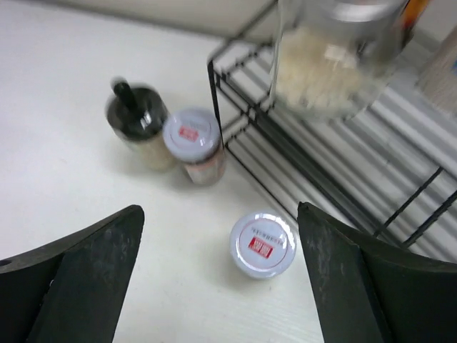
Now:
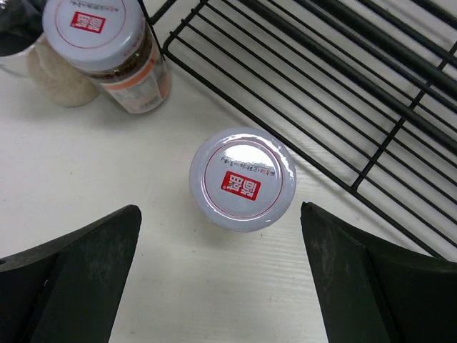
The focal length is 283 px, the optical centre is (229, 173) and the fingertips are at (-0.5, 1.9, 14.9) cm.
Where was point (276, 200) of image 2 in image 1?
[281, 260]
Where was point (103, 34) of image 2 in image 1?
[195, 141]
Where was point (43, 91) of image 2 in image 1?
[143, 160]
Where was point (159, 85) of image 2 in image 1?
[218, 169]
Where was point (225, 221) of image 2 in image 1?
[246, 269]
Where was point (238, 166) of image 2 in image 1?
[261, 235]
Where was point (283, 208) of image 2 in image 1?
[285, 266]
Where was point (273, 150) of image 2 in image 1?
[284, 229]
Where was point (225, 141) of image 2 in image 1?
[256, 218]
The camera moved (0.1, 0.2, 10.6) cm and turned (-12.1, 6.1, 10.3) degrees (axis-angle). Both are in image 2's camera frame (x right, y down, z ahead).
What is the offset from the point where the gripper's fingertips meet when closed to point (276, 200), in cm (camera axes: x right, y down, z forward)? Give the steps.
Same point in image 1: (281, 260)
Lens distortion: small
Without the rotation = (281, 260) rotated by (12.1, -6.1, -10.3) degrees = (258, 190)
Disparity in x = 258 − 276 = -18 px
Pixels from centre = 258 − 229 = 29 px
Depth = (focal length × move right − pixels from centre × move ahead) / disparity = (283 × 0.1 − 29 × 10.6) / (-18) = (28.3 − 307.4) / (-18) = -279.1 / (-18) = 15.5 cm
Right of the camera = (x − centre x) × depth / focal length = (276 − 229) × 15.5 / 283 = 2.6 cm
Down from the camera = (y − centre y) × depth / focal length = (200 − 173) × 15.5 / 283 = 1.5 cm
From the fingertips = (right, down, depth) − fingertips = (2.6, 1.5, 15.5) − (-0.5, 1.9, 14.9) = (3.1, -0.4, 0.6) cm
Between the fingers? maybe
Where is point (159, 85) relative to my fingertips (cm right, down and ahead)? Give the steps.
Same point in image 1: (218, 169)
Lens distortion: small
Without the rotation = (218, 169) rotated by (12.1, -6.1, -10.3) degrees = (181, 113)
Disparity in y = 113 − 85 = 28 px
Pixels from centre = 113 − 173 = -60 px
Depth = (focal length × move down − pixels from centre × move ahead) / disparity = (283 × 0.2 − (-60) × 10.6) / 28 = (56.6 − (-636)) / 28 = 692.6 / 28 = 24.7 cm
Right of the camera = (x − centre x) × depth / focal length = (159 − 229) × 24.7 / 283 = -6.1 cm
Down from the camera = (y − centre y) × depth / focal length = (85 − 173) × 24.7 / 283 = -7.7 cm
From the fingertips = (right, down, depth) − fingertips = (-6.1, -7.7, 24.7) − (-0.5, 1.9, 14.9) = (-5.6, -9.6, 9.8) cm
Between the fingers? no
